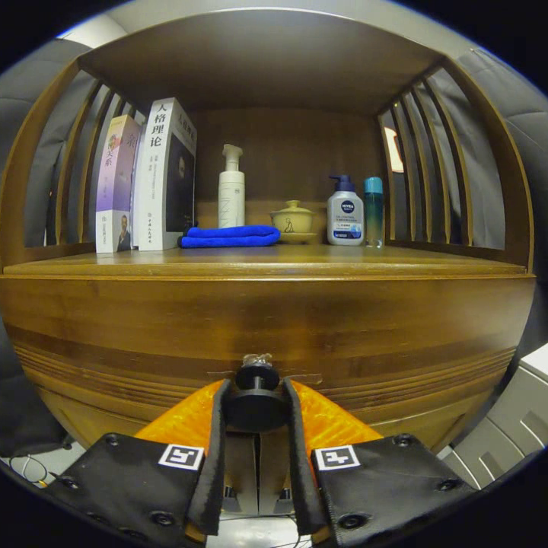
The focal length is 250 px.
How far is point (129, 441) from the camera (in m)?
0.06
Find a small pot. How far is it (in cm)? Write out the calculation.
Location: (293, 218)
Opposite edges: (271, 216), (312, 216)
Apparent span = 312 - 271 = 41 px
Physical span: about 6.8 cm
Depth = focal length * physical span / apparent span = 250 * 6.8 / 41 = 41.5 cm
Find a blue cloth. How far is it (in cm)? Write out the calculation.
Location: (239, 237)
Opposite edges: (182, 237), (279, 235)
Apparent span = sqrt((279 - 182)^2 + (237 - 235)^2) = 97 px
Physical span: about 13.4 cm
Depth = focal length * physical span / apparent span = 250 * 13.4 / 97 = 34.5 cm
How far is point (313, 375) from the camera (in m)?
0.15
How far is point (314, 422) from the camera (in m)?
0.09
